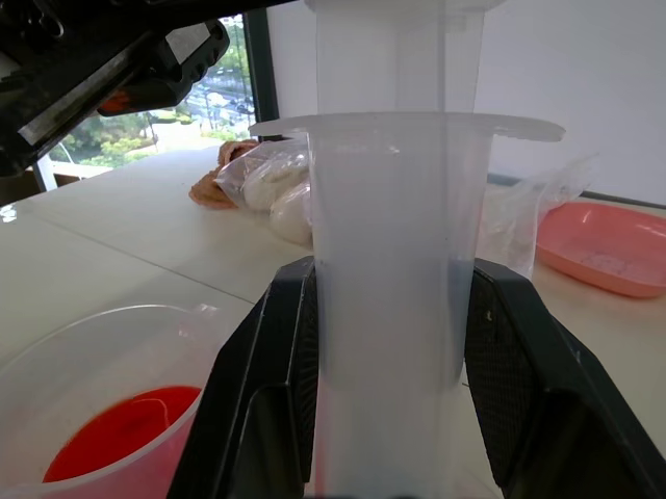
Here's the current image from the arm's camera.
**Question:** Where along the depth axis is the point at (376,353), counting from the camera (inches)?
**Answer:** roughly 3.4 inches

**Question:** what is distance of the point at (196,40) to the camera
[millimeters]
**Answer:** roughly 126 millimeters

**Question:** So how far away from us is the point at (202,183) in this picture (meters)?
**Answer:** roughly 0.548 meters

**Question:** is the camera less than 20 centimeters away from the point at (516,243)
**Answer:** nope

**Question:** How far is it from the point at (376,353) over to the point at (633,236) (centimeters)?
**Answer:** roughly 44.4 centimeters

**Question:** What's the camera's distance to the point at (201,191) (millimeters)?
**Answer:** roughly 551 millimeters

